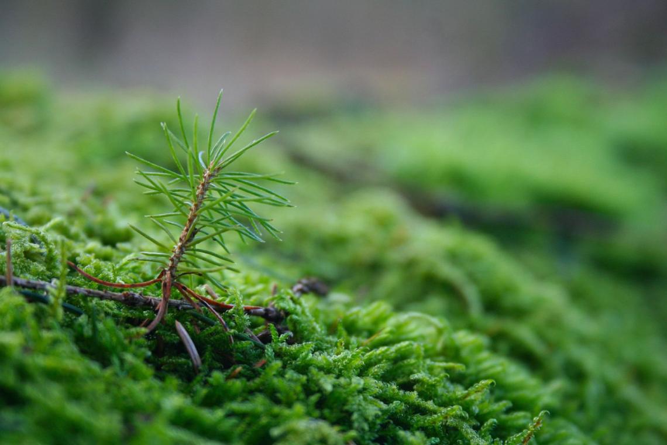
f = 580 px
the dead pine needle at (189, 346) → the brown stem at (115, 284) length = 0.027 m.
the conifer sprout at (200, 210) camera range = 0.149 m.
distance between point (244, 342) and the conifer sprout at (200, 210) = 0.035 m.
3D distance between point (294, 356) and point (129, 341) = 0.040 m.
distance from camera to the dead pine needle at (189, 346) = 0.144 m.
point (294, 356) depth estimate = 0.150 m.
